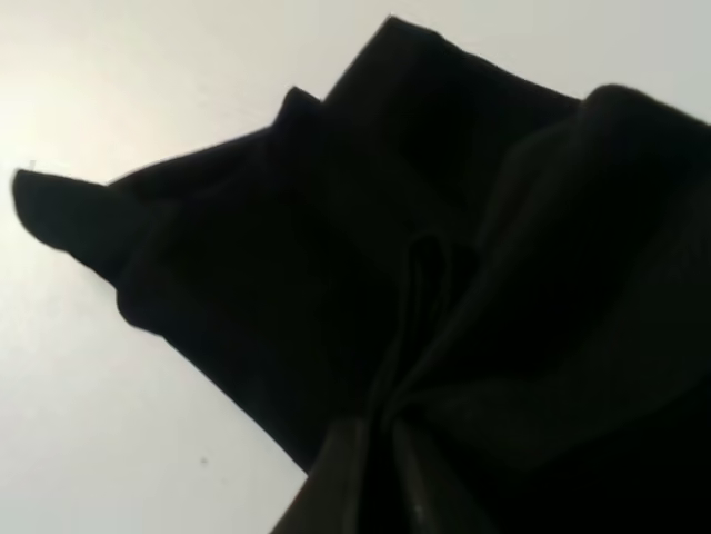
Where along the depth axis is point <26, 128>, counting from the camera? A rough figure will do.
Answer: approx. 0.29 m
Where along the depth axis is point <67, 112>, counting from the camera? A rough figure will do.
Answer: approx. 0.29 m
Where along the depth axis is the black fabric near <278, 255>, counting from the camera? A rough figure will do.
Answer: approx. 0.24 m
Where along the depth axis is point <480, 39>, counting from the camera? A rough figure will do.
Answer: approx. 0.26 m
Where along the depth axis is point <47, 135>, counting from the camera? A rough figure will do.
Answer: approx. 0.29 m
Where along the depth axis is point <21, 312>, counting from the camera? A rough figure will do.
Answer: approx. 0.27 m
